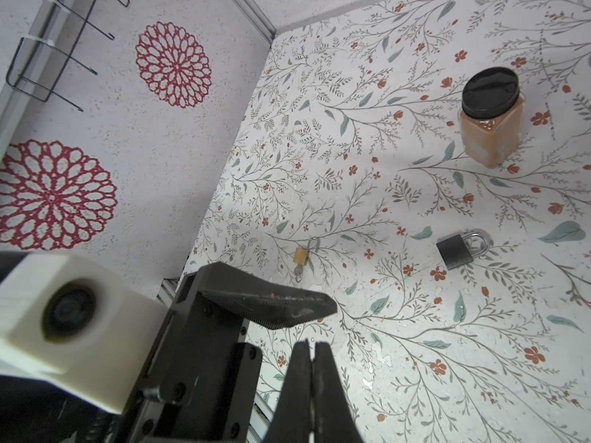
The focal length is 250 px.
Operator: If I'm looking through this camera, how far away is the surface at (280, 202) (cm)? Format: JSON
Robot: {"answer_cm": 50.1}
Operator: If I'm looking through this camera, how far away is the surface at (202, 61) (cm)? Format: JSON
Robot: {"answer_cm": 65.5}
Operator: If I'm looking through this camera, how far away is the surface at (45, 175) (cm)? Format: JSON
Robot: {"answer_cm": 51.8}
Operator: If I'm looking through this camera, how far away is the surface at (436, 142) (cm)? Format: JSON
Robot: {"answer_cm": 32.9}
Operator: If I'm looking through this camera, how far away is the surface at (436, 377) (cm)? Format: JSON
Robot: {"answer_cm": 26.7}
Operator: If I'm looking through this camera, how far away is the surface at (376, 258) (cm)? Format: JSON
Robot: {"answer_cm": 34.4}
